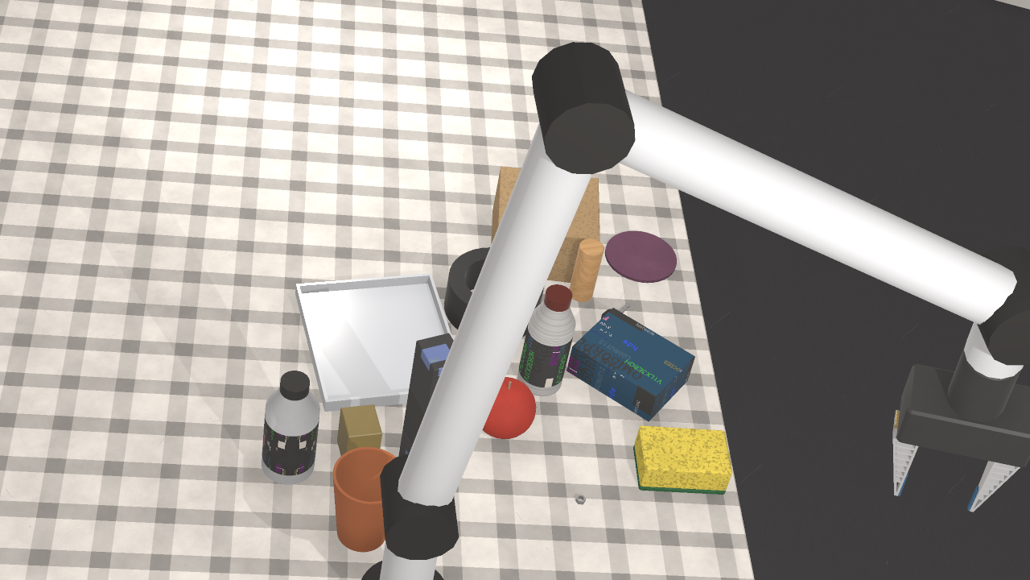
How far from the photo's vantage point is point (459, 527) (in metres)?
1.80

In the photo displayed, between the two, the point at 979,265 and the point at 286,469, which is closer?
the point at 979,265

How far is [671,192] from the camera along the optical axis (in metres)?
2.26

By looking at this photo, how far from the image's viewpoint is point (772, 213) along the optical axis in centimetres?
132.7

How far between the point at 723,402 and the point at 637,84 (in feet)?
2.53

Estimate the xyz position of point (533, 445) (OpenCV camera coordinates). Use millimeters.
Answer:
(21, 173, 1902)

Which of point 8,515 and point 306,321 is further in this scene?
point 306,321

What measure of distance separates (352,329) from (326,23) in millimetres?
605

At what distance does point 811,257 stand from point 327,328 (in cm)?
154.3

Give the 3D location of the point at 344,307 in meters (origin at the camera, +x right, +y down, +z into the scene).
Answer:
(-0.201, 0.020, 2.008)

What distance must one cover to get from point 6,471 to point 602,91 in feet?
2.80

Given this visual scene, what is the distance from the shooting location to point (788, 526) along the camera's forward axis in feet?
9.20

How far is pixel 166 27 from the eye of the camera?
2.35 metres

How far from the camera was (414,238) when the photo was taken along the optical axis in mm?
2118

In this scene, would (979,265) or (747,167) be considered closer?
(747,167)

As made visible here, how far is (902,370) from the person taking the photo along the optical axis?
122.46 inches

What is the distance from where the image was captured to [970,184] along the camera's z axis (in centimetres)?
354.2
